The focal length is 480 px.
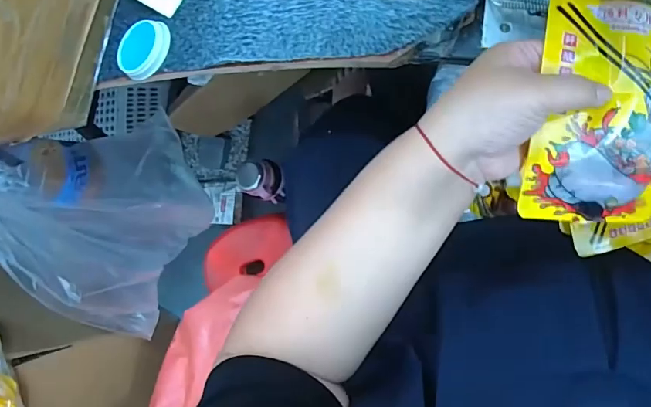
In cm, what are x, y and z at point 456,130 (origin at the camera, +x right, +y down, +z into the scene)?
(7.7, -4.5, 27.7)

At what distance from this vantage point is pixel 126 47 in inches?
18.07

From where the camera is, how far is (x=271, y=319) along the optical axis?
332mm

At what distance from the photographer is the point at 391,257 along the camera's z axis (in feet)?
1.02

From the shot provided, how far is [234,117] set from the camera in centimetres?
107.5

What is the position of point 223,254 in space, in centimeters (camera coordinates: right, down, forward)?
(-21.9, 10.1, 99.8)

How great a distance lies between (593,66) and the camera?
0.28 metres

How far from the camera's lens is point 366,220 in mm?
297

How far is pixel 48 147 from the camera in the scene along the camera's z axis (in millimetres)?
637

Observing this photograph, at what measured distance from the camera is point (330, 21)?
39.9 cm

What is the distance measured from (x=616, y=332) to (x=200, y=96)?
0.85m

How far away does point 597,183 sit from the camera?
294 mm

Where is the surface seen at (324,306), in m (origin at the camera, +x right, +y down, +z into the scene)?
(-0.001, 0.069, 0.322)

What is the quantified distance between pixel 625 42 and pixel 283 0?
11.48 inches
